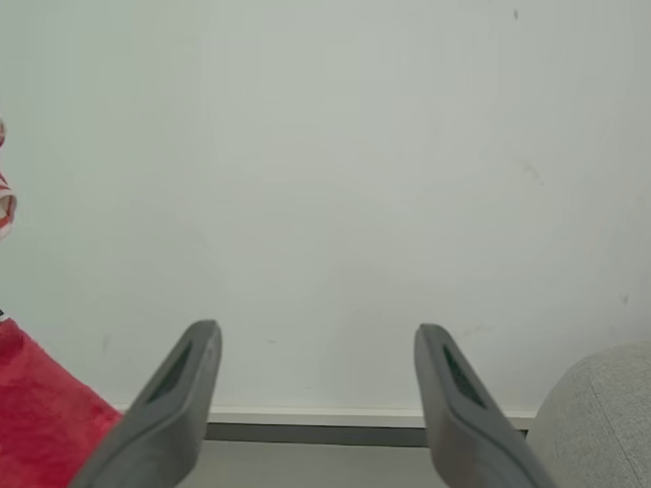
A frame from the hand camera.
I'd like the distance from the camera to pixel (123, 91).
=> In camera coordinates, pixel (123, 91) has a depth of 62.7 centimetres.
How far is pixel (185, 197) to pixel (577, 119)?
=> The actual distance between pixel (185, 197) and pixel (577, 119) is close to 47.7 centimetres.
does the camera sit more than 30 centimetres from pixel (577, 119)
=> Yes.
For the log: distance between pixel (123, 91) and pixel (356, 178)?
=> As the crow flies, pixel (123, 91) to pixel (356, 178) is 30.3 centimetres.
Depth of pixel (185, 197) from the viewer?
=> Looking through the camera, pixel (185, 197) is about 66.3 centimetres away.
